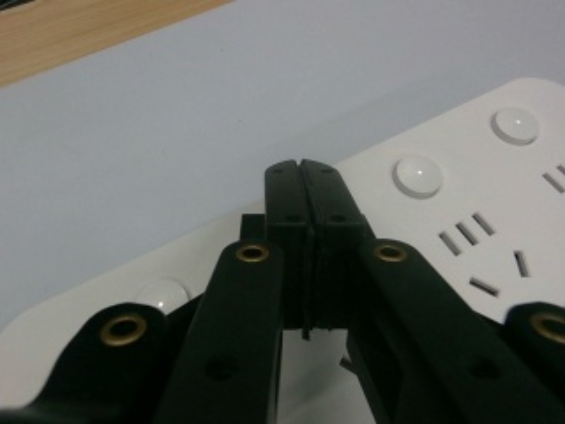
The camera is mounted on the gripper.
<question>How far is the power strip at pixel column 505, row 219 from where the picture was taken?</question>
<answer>Approximately 0.115 m</answer>
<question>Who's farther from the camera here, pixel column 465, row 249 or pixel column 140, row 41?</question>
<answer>Pixel column 140, row 41</answer>
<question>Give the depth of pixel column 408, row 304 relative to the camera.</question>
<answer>Approximately 0.064 m</answer>
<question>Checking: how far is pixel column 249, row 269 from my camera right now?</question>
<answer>Approximately 0.071 m</answer>
